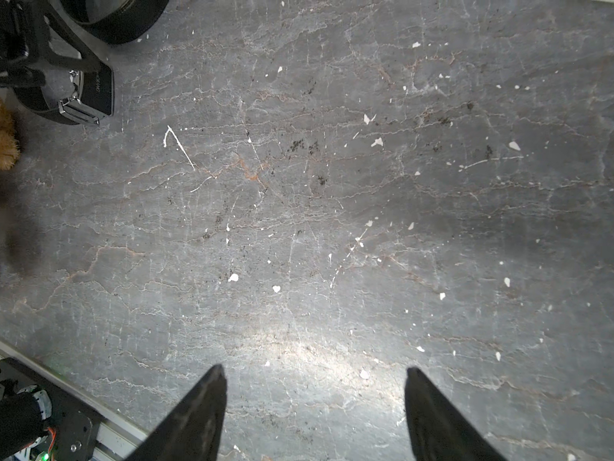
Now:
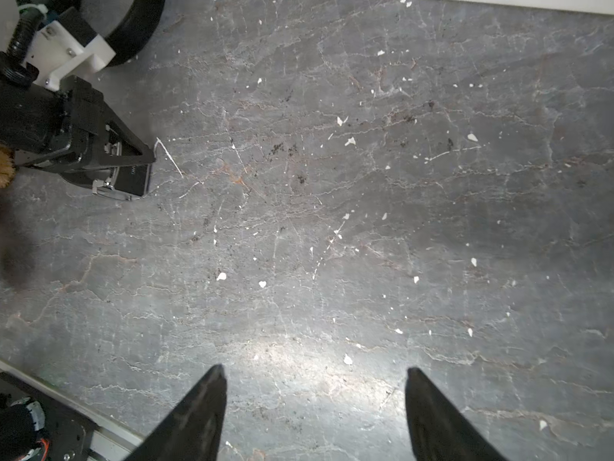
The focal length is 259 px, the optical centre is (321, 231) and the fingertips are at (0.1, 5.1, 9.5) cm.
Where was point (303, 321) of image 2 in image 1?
[319, 330]
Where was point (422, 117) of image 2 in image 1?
[459, 119]
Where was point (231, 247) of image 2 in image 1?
[244, 247]
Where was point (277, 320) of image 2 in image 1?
[291, 327]
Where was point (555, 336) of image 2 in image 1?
[592, 367]
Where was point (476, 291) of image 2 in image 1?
[508, 313]
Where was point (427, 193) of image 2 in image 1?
[460, 204]
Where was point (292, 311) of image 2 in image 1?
[306, 320]
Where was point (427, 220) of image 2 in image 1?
[458, 234]
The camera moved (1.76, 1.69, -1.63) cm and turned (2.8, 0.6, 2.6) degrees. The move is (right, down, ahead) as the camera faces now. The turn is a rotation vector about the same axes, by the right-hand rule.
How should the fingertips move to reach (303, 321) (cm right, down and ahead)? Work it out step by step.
Same point in image 1: (319, 330)
Lens distortion: small
Without the rotation = (319, 330) rotated by (-2.8, -0.6, -2.6) degrees = (321, 345)
Shift in y = 345 − 321 = 24 px
Pixels from centre = 345 − 231 = 114 px
Depth = (focal length × move down − pixels from centre × move ahead) ÷ shift = (259 × 1.69 − 114 × (-1.63)) ÷ 24 = (437.71 − (-185.82)) ÷ 24 = 623.53 ÷ 24 = 26.0 cm
Right of the camera ≈ -1.7 cm
Down from the camera ≈ 8.4 cm
Offset = (right, down, depth) − fingertips = (-1.7, 8.4, 26.0) − (0.1, 5.1, 9.5) = (-1.8, 3.3, 16.5) cm
Would the fingertips close on that exact spot? no
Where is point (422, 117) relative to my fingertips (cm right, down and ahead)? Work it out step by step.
Same point in image 1: (459, 119)
Lens distortion: small
Without the rotation = (459, 119) rotated by (-2.8, -0.6, -2.6) degrees = (448, 128)
Shift in x = 448 − 422 = 26 px
Pixels from centre = 448 − 321 = 127 px
Depth = (focal length × move right − pixels from centre × move ahead) ÷ shift = (259 × 1.76 − 127 × (-1.63)) ÷ 26 = (455.84 − (-207.01)) ÷ 26 = 662.85 ÷ 26 = 25.5 cm
Right of the camera ≈ 10.0 cm
Down from the camera ≈ -10.5 cm
Offset = (right, down, depth) − fingertips = (10.0, -10.5, 25.5) − (0.1, 5.1, 9.5) = (9.9, -15.6, 16.0) cm
Would the fingertips close on that exact spot? no
